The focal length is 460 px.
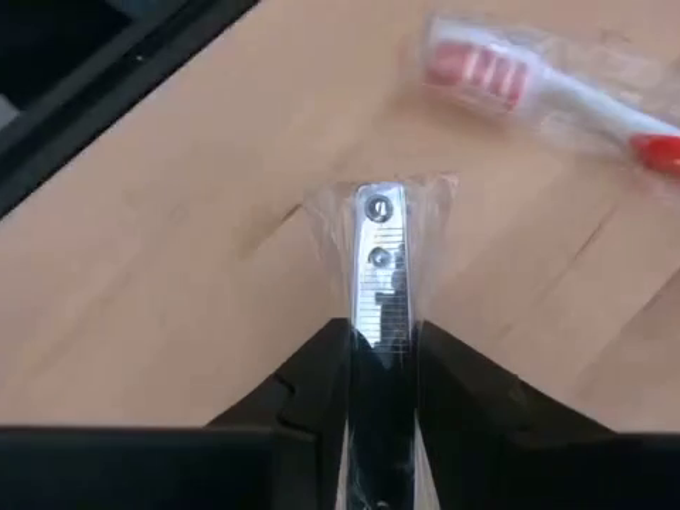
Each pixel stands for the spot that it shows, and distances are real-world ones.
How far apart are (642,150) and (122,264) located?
6.24 inches

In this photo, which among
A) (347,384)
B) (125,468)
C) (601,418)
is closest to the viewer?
(125,468)

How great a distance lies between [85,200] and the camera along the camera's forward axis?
5.28 inches

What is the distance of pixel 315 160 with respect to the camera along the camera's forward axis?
13.8cm

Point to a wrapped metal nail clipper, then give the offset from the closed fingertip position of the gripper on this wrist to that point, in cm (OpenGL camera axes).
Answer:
[378, 269], offset (-0.3, 1.6, 1.0)

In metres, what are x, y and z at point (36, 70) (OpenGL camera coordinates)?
(-0.091, 0.055, -0.138)

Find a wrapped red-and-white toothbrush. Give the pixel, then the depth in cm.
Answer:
(604, 115), 14.1 cm

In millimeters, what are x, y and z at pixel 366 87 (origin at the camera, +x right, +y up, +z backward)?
(8, 52, -142)

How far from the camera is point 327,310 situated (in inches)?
5.24

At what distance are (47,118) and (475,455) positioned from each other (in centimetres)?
14.4

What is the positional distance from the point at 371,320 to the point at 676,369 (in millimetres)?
105

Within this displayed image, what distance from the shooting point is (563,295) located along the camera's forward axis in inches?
5.37

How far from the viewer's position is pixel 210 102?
13.9 cm

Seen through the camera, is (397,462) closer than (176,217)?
Yes

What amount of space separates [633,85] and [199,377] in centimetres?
16.2

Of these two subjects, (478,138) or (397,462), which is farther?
(478,138)

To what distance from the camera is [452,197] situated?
0.139 meters

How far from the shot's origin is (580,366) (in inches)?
5.28

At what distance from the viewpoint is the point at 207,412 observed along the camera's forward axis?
0.421 feet
